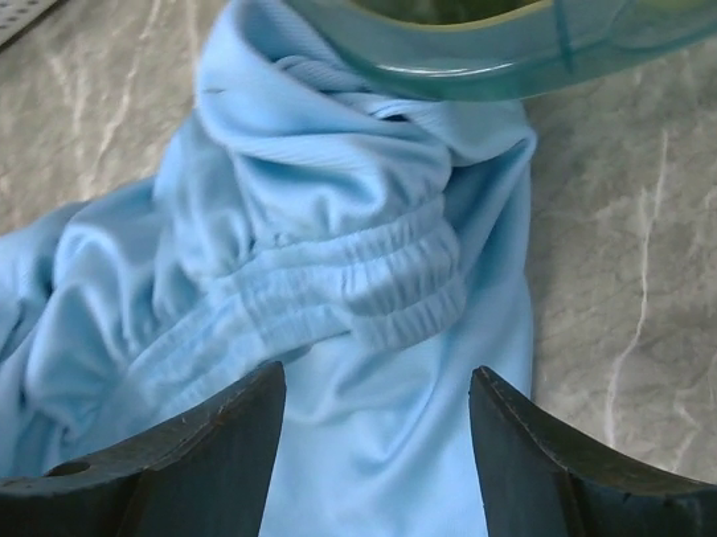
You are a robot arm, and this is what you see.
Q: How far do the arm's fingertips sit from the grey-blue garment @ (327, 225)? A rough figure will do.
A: 5 cm
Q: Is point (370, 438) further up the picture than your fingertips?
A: no
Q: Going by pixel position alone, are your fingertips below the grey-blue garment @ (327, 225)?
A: yes
